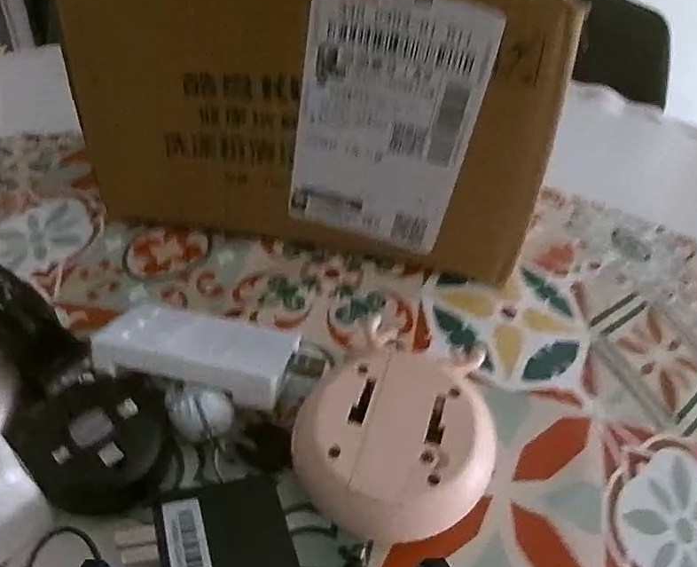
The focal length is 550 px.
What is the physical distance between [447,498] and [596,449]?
0.10 meters

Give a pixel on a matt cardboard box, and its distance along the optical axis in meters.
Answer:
[318, 110], 0.243 meters

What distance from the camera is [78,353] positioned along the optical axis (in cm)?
20.7

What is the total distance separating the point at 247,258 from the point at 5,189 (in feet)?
0.72

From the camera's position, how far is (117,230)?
1.011ft

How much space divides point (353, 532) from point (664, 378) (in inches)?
7.56

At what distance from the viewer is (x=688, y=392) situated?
0.815ft

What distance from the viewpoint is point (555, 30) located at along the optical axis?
0.621 ft

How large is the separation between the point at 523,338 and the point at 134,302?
0.20 metres

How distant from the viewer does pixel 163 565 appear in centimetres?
13.8

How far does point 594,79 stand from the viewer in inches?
27.95

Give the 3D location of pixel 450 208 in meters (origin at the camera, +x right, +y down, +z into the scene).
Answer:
(0.049, -0.037, 0.258)

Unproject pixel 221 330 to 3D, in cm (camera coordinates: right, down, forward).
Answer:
(-5.2, 1.9, 22.1)

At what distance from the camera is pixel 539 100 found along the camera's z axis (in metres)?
0.21

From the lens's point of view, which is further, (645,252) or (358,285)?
(645,252)

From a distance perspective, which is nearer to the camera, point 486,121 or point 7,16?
point 486,121

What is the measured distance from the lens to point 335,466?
16.7cm

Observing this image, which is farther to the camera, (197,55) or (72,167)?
(72,167)
